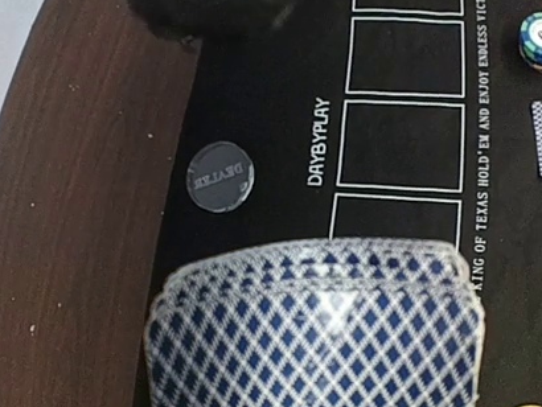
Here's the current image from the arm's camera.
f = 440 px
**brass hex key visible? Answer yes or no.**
no

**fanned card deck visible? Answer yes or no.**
yes

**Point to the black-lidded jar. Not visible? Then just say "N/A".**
N/A

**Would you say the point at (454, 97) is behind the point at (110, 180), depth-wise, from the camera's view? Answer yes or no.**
no

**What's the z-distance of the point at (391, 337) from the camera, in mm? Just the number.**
64

